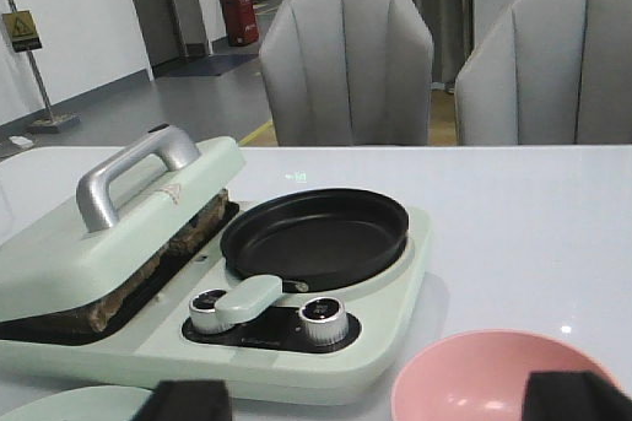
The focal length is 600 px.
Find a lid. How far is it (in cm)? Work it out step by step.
Pixel: (66, 259)
Edge pixels: (76, 198), (134, 271)
Size in the image = √((134 - 76)² + (271 - 198)²) = 93 px
Actual size ≈ 6.8 cm
Depth = focal length × actual size / size in the image = 600 × 6.8 / 93 = 43.9 cm
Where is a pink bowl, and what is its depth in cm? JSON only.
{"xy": [457, 398], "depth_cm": 39.9}
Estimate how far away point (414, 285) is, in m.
0.475
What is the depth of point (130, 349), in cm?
42.6
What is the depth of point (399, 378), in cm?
36.9
